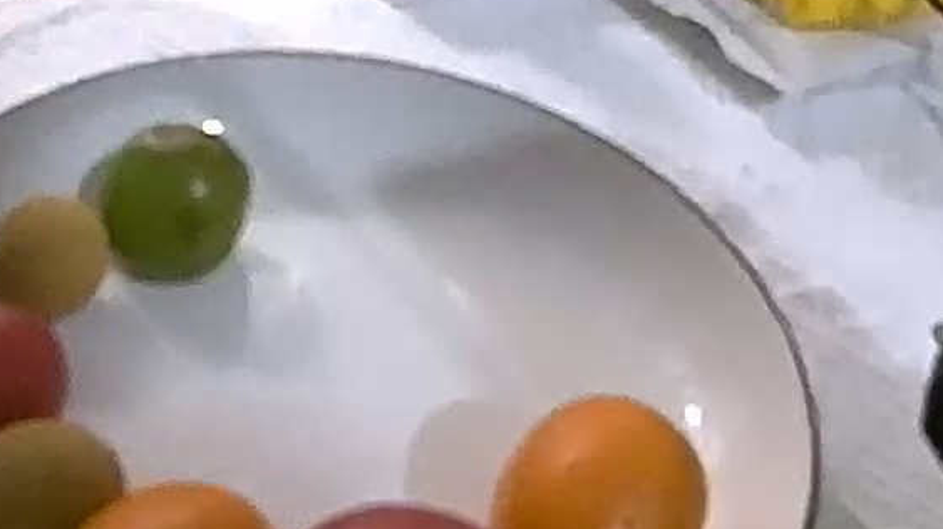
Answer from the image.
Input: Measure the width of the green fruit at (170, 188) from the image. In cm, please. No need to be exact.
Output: 3 centimeters.
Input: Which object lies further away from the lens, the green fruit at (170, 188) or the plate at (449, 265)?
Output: The plate.
